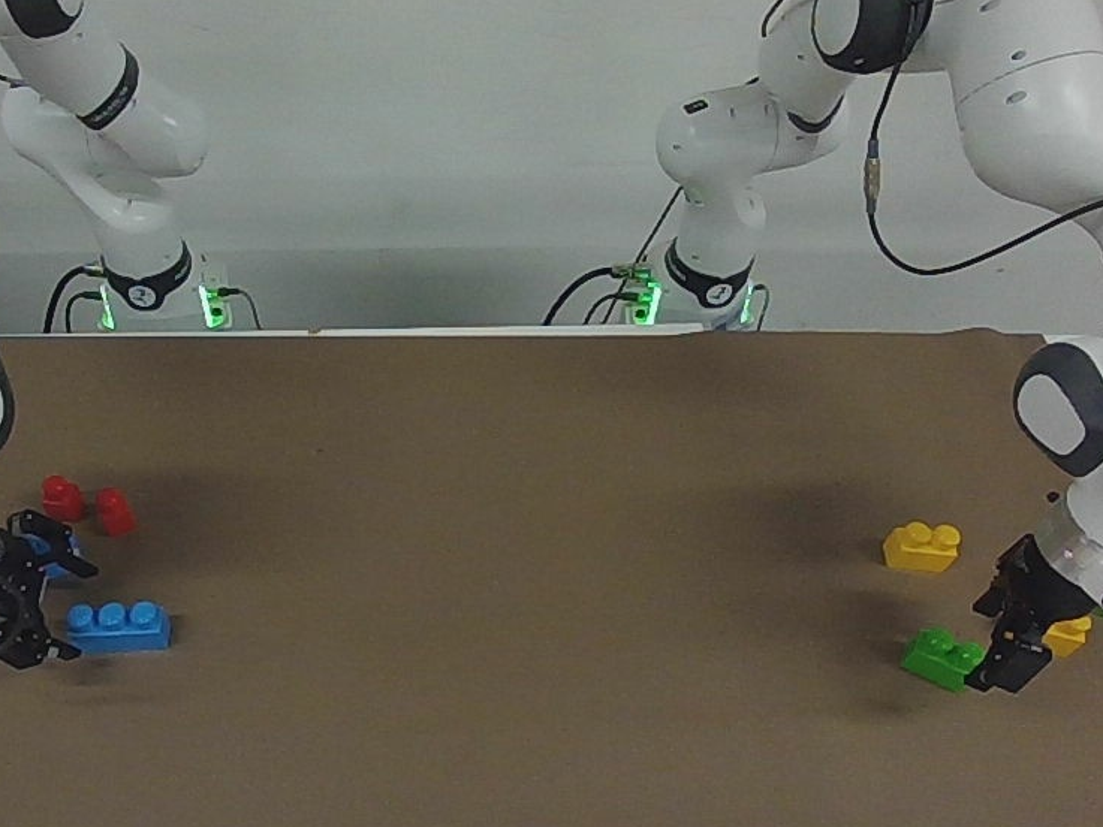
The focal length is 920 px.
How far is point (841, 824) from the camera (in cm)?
86.9
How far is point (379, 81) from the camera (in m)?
1.611
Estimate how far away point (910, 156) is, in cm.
177.7
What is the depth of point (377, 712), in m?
0.929
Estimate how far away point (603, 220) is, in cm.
186.8
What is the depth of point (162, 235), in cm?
123.4
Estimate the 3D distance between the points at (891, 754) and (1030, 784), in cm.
13.4
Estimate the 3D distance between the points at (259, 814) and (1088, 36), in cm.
94.7
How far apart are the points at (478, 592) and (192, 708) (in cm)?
32.3
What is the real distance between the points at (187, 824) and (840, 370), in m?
0.971
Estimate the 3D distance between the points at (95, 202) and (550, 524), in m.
0.711
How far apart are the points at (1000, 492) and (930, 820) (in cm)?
44.5
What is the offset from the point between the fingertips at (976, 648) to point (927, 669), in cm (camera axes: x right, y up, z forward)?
-2.2, -2.9, 5.0
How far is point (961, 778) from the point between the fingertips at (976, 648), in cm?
12.8
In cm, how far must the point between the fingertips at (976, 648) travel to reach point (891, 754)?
13.3
